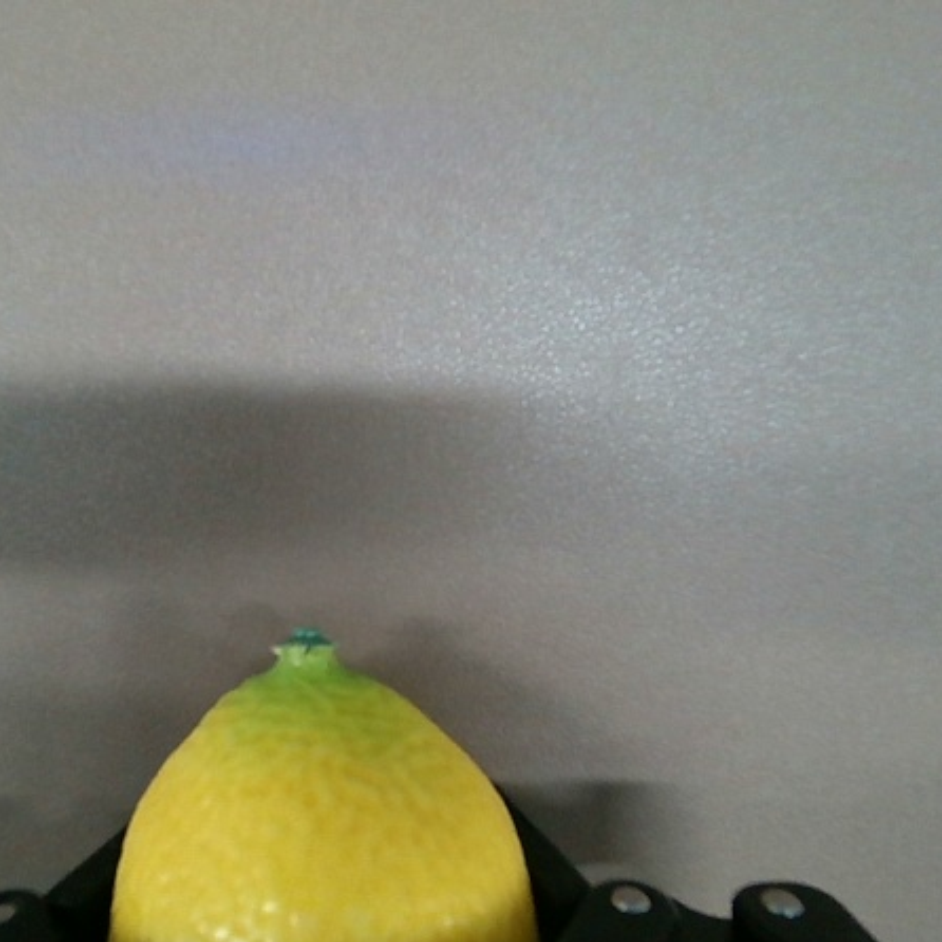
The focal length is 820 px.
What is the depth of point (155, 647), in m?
0.143
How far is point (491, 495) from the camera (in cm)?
13.9
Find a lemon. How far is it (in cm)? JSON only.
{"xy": [324, 856], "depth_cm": 9.9}
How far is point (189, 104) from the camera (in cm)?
13.1
